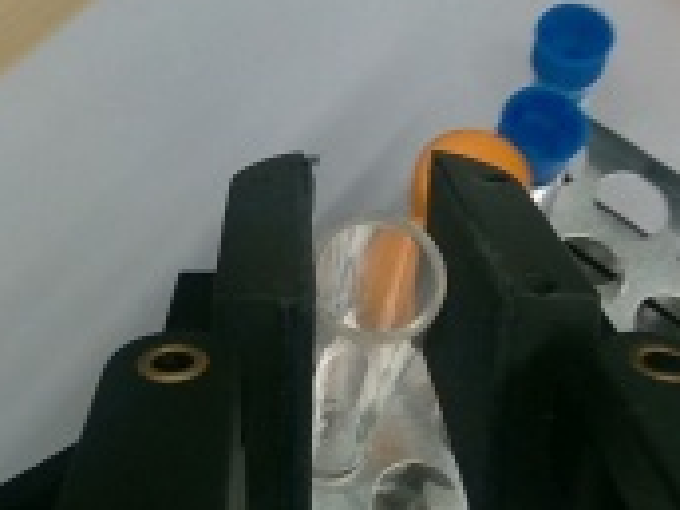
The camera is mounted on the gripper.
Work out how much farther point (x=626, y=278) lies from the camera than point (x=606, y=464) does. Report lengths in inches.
~5.5 inches
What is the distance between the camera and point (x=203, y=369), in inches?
~2.8 inches
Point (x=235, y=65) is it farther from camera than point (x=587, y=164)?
yes
